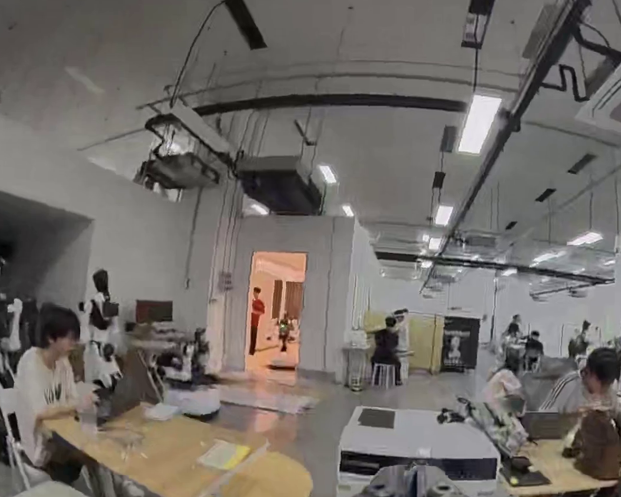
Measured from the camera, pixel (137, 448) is one hundred nine centimetres away.
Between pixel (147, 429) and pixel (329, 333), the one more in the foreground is pixel (147, 429).
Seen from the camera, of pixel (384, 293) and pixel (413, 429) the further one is pixel (384, 293).
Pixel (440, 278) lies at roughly six hundred thirty-four centimetres from the camera.
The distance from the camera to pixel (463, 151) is three hundred seventy-four centimetres.
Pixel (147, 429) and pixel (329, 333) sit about four hundred eighty-six centimetres from each other.
